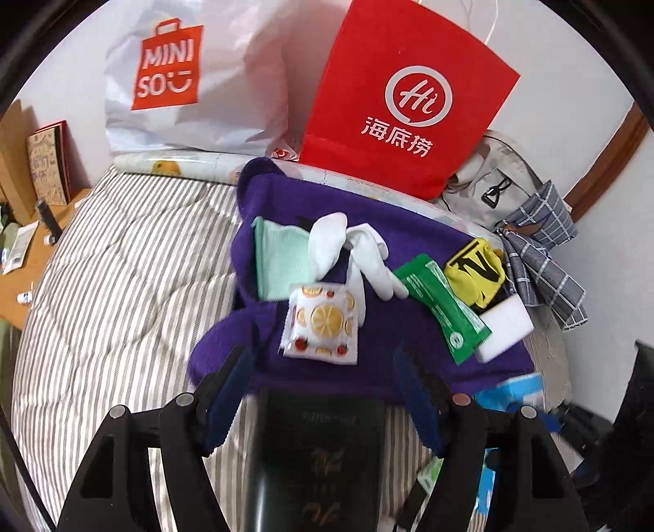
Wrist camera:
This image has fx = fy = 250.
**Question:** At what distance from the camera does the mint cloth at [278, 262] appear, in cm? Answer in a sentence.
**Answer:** From where the picture was taken, the mint cloth at [278, 262] is about 21 centimeters away.

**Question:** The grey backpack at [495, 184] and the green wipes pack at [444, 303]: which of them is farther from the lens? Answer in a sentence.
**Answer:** Of the two, the grey backpack at [495, 184] and the green wipes pack at [444, 303], the farther is the grey backpack.

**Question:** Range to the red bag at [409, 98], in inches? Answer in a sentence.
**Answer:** The camera is separated from the red bag at [409, 98] by 9 inches.

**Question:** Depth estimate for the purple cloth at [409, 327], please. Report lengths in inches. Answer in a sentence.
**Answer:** The estimated depth of the purple cloth at [409, 327] from the camera is 9 inches.

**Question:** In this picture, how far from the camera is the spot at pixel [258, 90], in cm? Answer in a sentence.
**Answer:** Looking through the camera, the spot at pixel [258, 90] is about 20 centimeters away.

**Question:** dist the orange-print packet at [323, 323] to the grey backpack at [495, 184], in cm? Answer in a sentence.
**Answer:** In the real scene, the orange-print packet at [323, 323] and the grey backpack at [495, 184] are separated by 37 centimeters, point to point.

